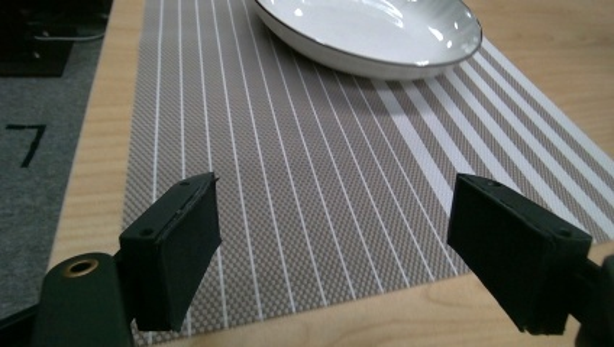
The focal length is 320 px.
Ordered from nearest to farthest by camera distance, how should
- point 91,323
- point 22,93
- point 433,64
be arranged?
point 91,323 → point 433,64 → point 22,93

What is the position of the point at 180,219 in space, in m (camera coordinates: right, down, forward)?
(-0.028, 0.010, 0.069)

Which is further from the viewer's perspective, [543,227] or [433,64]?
[433,64]

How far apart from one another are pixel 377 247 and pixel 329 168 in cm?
4.8

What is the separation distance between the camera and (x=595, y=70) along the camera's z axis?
301 millimetres

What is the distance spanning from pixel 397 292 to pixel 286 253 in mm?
50

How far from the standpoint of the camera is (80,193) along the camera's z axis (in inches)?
5.37

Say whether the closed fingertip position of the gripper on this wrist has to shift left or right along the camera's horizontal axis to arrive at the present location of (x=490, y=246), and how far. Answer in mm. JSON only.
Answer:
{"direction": "right", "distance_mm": 36}

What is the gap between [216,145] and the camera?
16.5 centimetres

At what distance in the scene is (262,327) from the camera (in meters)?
0.117

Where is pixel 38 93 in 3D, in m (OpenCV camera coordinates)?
(-0.862, -0.259, 0.999)

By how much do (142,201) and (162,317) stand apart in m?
0.087

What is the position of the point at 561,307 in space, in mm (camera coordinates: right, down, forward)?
(53, 28, 65)

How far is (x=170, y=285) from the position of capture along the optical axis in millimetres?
64

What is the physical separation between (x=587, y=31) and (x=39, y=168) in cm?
116.2

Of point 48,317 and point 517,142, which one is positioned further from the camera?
point 517,142

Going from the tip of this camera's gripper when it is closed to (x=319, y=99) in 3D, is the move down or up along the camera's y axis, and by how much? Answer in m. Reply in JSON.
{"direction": "up", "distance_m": 0.055}

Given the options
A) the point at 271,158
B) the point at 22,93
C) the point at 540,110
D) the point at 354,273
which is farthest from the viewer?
the point at 22,93

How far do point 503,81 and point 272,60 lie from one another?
18.9 cm

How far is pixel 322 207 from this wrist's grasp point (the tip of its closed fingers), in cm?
4.0

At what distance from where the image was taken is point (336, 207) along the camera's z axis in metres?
0.154

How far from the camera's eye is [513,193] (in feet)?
0.262

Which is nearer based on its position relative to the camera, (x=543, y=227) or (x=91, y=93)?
(x=543, y=227)

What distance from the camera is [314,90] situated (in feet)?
0.676

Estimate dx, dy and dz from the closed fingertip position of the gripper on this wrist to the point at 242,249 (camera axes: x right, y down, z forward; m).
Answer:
(-0.037, 0.025, 0.020)

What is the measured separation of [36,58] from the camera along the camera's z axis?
108.4 centimetres

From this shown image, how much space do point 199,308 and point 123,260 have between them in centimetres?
6.4
